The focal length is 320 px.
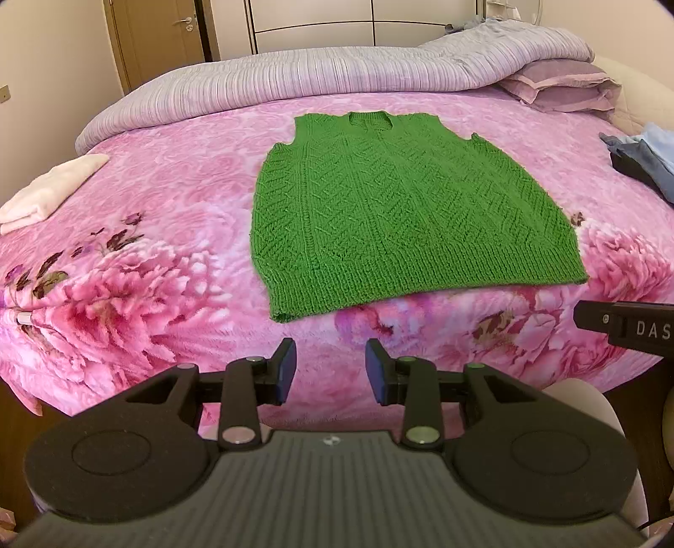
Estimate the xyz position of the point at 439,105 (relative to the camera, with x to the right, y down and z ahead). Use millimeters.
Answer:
(303, -467, 759)

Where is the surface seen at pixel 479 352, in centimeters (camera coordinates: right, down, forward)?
(16.8, 9.0, 32.2)

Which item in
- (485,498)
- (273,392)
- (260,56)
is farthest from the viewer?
(260,56)

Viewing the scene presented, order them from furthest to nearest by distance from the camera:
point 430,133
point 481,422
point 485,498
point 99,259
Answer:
point 430,133 > point 99,259 > point 481,422 > point 485,498

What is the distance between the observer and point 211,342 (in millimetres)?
286

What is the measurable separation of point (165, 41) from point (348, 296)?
2.308 m

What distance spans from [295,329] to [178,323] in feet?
0.391

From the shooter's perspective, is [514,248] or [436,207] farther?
[436,207]

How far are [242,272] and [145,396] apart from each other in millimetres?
254

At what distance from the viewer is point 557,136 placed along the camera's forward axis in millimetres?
620

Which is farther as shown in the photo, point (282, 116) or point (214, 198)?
point (282, 116)

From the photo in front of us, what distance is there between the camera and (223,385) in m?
0.083

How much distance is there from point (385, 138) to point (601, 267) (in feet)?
1.390

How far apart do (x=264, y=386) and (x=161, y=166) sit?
68.9cm

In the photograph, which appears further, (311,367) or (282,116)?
(282,116)

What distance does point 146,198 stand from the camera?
47.9cm

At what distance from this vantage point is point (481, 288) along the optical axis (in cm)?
28.4

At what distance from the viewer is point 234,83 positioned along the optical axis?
2.721 ft

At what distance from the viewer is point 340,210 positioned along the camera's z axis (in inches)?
14.47

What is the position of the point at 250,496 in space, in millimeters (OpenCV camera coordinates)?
(-14, 39, 44)

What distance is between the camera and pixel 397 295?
0.287 meters

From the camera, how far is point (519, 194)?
377mm
